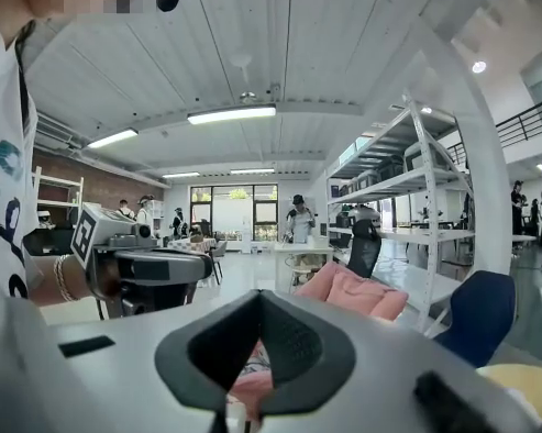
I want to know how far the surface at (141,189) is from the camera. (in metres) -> 4.758 m.
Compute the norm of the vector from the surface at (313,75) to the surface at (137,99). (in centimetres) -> 250.3 cm.
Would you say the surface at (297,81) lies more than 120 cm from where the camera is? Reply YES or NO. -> YES.
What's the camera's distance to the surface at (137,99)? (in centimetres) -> 169.0 cm.
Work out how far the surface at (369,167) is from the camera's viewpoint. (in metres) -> 2.130 m.
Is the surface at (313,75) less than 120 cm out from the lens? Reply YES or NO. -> NO.
